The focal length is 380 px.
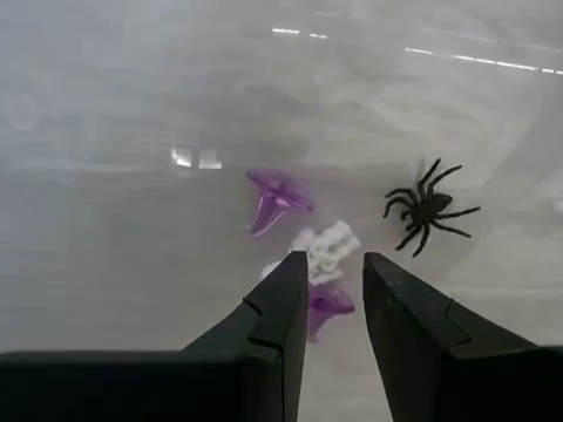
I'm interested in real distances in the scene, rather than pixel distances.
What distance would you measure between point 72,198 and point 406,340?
107 mm

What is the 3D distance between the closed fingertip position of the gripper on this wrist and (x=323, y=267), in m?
0.024

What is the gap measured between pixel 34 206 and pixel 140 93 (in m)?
0.049

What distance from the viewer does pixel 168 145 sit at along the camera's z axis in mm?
122

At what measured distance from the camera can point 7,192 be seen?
0.400 ft

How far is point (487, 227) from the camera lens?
13.6 centimetres

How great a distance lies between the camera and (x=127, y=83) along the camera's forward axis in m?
0.118

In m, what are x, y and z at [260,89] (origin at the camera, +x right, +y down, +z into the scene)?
(-0.006, -0.038, 0.121)

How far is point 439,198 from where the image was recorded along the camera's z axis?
0.132 meters

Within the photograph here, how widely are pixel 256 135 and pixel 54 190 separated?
0.065m

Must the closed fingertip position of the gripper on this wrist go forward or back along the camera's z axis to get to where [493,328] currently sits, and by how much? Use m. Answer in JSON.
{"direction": "back", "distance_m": 0.045}

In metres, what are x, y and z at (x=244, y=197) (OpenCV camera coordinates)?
(-0.012, -0.004, 0.127)

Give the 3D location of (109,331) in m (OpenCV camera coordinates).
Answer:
(-0.058, 0.041, 0.134)

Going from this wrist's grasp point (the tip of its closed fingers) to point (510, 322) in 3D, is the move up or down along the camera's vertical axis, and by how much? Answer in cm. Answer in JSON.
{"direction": "down", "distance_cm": 2.6}

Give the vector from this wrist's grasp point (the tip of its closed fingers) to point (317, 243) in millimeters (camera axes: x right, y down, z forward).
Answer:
(-6, -7, 22)

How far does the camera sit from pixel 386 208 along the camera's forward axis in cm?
13.2

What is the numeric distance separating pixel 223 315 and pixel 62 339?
0.054 m

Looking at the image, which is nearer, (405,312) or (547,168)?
(405,312)

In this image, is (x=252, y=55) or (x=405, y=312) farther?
(x=252, y=55)

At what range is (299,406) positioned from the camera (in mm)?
146

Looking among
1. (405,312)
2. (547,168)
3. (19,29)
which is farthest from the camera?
(547,168)

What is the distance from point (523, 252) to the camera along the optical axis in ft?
0.458

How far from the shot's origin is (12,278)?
5.01 inches

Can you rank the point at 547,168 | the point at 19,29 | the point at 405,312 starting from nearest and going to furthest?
the point at 405,312
the point at 19,29
the point at 547,168

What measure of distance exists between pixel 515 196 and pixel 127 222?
13.6cm

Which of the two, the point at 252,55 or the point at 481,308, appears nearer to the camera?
the point at 252,55

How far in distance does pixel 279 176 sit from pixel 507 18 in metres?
0.092
